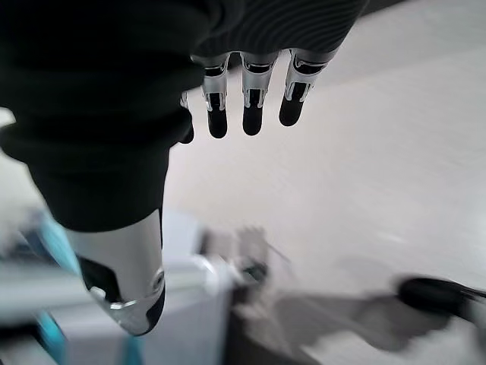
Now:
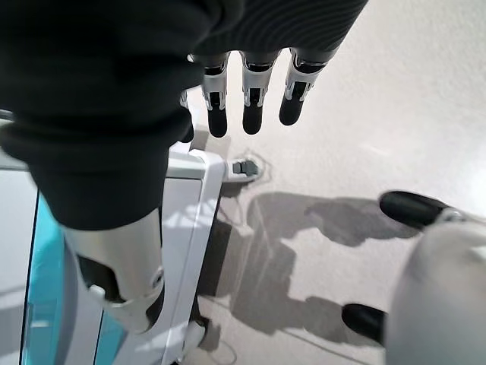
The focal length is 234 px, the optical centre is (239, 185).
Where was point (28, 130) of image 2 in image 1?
on the gripper
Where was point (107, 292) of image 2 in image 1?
on the gripper
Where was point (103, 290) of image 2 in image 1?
on the gripper
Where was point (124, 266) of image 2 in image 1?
on the gripper
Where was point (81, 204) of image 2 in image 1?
on the gripper
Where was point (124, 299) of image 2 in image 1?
on the gripper
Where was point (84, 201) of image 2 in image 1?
on the gripper
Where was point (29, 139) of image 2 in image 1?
on the gripper
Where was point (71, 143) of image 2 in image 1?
on the gripper
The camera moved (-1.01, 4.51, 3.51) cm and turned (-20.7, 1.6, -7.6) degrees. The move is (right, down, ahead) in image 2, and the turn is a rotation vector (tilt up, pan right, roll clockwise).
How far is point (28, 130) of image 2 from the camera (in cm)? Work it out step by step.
Same point in image 1: it moves with the camera, so can't triangulate
Depth ≈ 4.5 cm
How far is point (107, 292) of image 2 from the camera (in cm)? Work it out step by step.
Same point in image 1: it moves with the camera, so can't triangulate
Depth ≈ 6.6 cm
